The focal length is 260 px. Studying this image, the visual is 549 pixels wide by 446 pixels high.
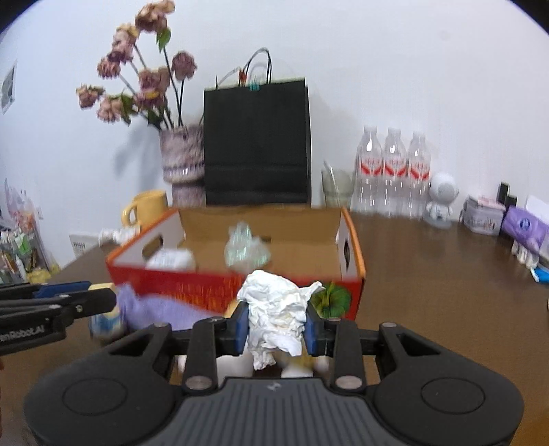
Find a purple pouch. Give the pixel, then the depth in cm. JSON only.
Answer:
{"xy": [154, 309], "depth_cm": 26.9}

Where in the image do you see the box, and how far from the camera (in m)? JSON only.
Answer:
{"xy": [191, 288], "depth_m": 0.284}

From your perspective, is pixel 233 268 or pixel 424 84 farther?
pixel 424 84

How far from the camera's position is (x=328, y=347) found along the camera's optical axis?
92 mm

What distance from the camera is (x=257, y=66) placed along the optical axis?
1.819 feet

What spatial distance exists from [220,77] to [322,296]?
2.139 ft

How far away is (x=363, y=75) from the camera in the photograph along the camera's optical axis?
50.6 centimetres

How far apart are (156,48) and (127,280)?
75.4 cm

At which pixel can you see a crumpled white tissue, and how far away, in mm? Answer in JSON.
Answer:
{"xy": [274, 310], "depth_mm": 123}

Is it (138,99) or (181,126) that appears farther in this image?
(181,126)

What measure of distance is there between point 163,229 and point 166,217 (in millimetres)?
24

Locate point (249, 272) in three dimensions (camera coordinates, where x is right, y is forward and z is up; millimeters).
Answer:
(-37, 380, -39)

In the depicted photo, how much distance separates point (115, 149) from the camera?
769 millimetres

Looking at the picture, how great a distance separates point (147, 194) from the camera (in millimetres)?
632

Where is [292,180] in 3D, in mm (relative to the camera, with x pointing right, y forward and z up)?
(40, 559, 148)

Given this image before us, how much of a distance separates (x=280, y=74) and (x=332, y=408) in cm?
70.0

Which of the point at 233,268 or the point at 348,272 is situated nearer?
the point at 348,272

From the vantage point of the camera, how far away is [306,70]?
1.756 ft

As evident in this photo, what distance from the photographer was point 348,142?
1.964ft

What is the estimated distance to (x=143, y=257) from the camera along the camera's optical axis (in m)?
0.382
